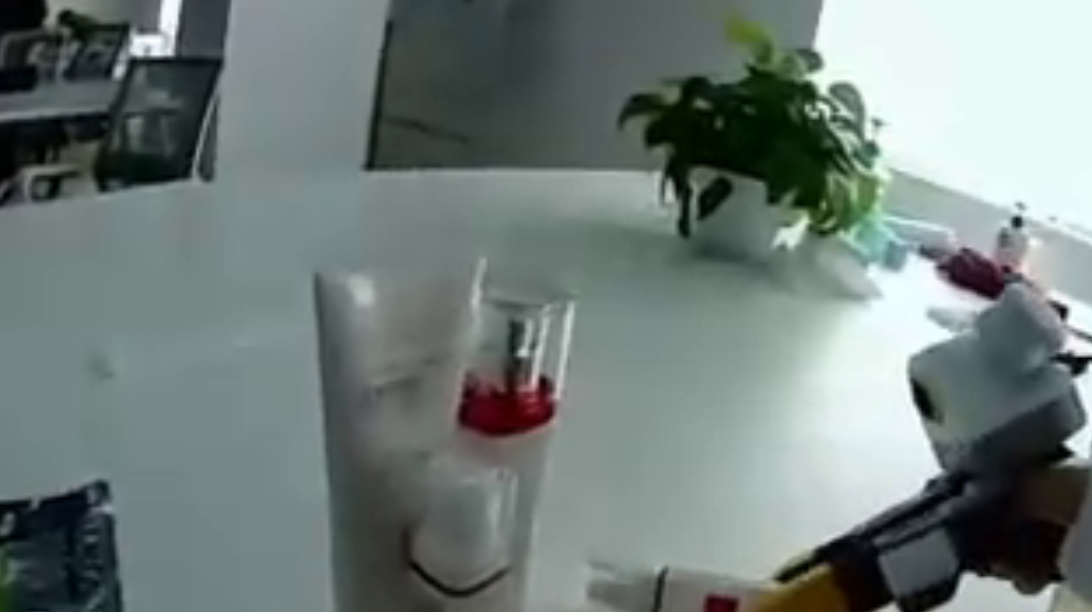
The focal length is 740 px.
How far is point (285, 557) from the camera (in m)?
0.34
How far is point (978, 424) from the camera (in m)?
0.29
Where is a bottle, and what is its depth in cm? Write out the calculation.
Location: (463, 533)
Opposite edges: (410, 577), (512, 580)
Apparent size = √((512 − 410)² + (580 − 577)²) = 102 px
Actual size ≈ 3.5 cm
Distance = focal length × actual size ÷ apparent size = 740 × 3.5 ÷ 102 = 25.4 cm
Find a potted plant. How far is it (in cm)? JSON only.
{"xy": [768, 148], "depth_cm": 98.7}
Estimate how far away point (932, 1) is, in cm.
208.3
